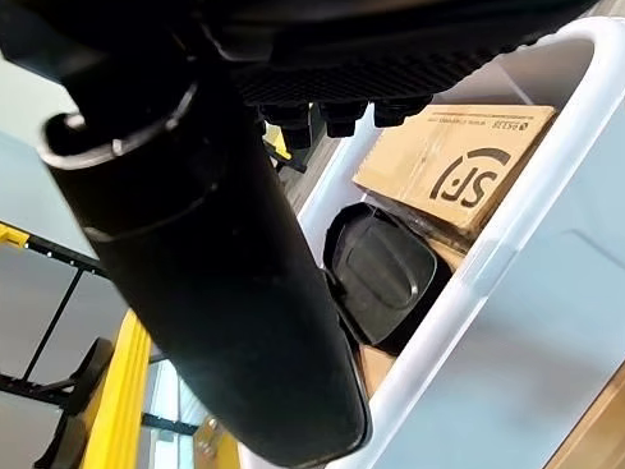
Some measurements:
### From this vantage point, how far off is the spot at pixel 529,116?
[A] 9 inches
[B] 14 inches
[B] 14 inches

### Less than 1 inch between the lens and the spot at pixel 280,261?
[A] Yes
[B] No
[B] No

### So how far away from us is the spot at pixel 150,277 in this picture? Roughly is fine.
2 inches

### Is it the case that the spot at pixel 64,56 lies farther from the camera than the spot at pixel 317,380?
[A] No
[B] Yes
[A] No

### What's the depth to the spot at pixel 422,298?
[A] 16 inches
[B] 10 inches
[A] 16 inches

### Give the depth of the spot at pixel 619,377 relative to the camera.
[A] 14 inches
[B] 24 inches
[A] 14 inches

